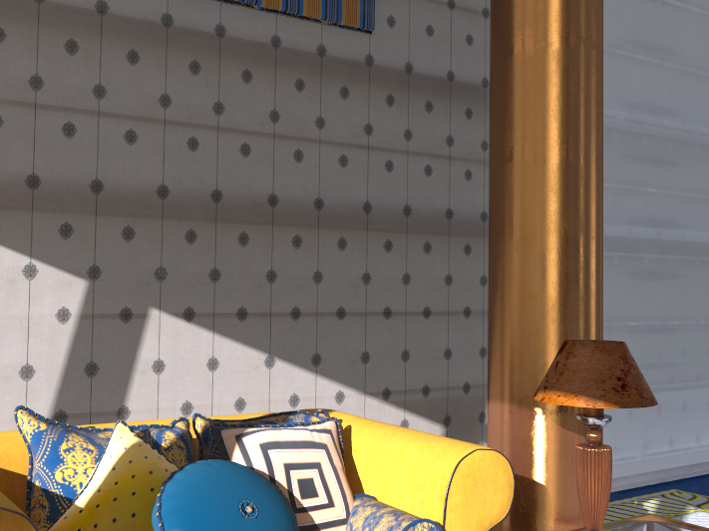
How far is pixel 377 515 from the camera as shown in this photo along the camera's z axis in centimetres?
284

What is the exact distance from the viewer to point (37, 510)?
8.76ft

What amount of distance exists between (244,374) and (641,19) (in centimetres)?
413

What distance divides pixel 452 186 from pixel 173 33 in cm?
208

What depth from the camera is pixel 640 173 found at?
21.8ft

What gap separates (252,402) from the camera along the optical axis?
192 inches

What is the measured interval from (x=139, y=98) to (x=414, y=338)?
223cm

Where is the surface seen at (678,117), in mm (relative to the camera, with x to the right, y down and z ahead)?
(2536, -1164, 6924)

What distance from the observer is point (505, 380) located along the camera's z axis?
3.81 metres

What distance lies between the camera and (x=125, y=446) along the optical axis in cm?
269

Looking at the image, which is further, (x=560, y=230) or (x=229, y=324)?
(x=229, y=324)

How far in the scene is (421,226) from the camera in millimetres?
5584

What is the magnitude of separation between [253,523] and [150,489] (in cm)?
34

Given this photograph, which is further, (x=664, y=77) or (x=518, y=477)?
(x=664, y=77)

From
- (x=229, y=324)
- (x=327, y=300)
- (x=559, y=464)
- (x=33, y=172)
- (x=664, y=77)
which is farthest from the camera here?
(x=664, y=77)

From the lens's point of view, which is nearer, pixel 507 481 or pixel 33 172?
pixel 507 481

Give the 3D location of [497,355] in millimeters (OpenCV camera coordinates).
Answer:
(619, 389, 3855)

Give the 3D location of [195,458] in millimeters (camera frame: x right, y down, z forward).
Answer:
(-557, 679, 3121)

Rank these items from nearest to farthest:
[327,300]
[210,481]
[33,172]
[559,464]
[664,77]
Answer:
[210,481] < [559,464] < [33,172] < [327,300] < [664,77]

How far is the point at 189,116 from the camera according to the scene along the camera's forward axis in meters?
4.66

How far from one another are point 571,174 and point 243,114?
1944 millimetres

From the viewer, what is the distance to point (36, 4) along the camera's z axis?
4.20 meters

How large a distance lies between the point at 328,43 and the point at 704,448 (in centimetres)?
444
